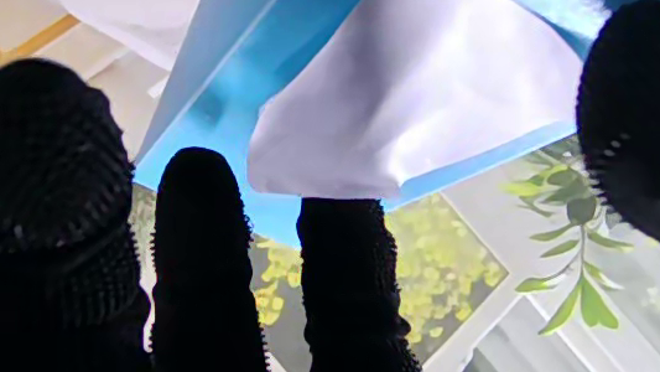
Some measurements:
(1) closer one? pixel 112,45 / pixel 614,357
Solution: pixel 112,45
(2) How far into the scene is pixel 136,19, counting from the camera, in inches? Digits only.
Solution: 19.2
(3) Pixel 343,244 — depth, in inches? Digits only.
Solution: 5.6
